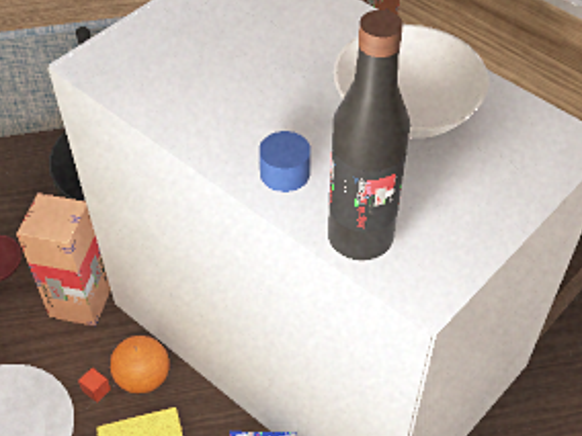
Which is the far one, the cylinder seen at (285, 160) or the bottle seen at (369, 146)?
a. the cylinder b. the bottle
a.
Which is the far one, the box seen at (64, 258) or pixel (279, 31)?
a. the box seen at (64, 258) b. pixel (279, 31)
a.
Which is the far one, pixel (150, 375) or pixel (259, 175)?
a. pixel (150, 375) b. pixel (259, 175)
a.
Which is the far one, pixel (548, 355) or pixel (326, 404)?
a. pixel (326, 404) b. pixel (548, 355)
b.
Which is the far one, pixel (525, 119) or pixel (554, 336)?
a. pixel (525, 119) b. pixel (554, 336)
b.
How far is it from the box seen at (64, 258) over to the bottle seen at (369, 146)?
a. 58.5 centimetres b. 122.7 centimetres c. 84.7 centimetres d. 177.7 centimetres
a.
